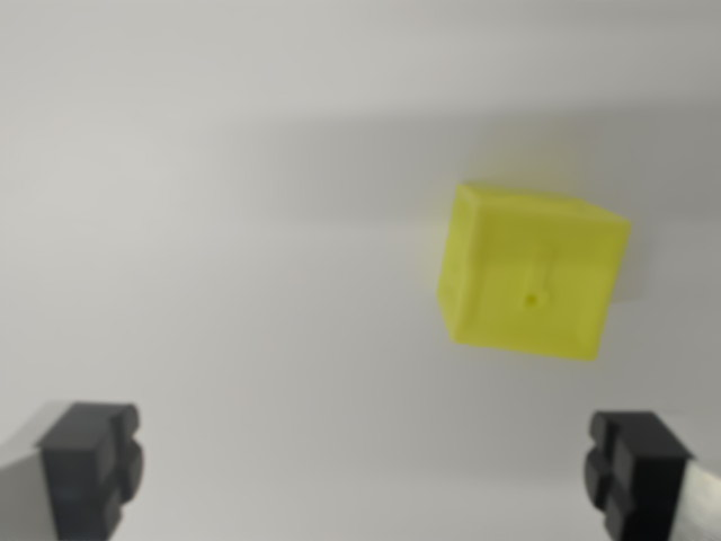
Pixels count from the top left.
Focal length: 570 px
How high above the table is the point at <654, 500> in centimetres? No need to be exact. 17
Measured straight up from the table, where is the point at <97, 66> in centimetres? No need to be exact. 0
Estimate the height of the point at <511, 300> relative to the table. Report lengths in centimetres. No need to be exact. 5
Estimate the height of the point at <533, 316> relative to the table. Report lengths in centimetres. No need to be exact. 5
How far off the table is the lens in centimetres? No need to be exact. 25
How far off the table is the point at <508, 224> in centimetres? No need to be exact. 5
